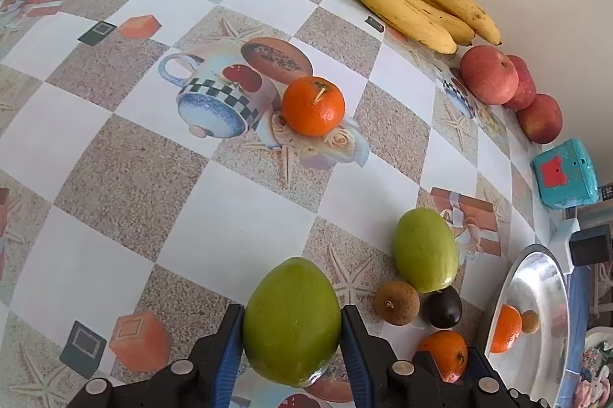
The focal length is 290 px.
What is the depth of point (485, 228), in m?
0.220
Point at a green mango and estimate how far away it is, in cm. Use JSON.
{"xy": [292, 320], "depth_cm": 10.1}
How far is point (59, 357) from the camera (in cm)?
10.3
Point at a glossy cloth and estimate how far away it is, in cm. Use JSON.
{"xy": [130, 180], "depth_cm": 13.3}
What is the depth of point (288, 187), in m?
0.163
